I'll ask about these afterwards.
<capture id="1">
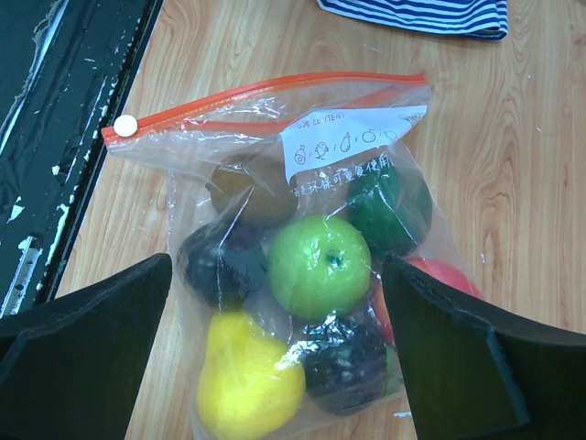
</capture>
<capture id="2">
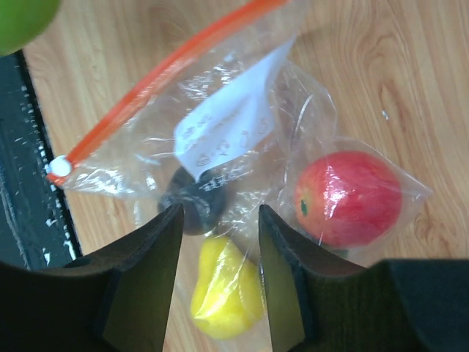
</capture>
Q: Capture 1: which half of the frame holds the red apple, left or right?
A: Right
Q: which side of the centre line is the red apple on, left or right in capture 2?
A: Right
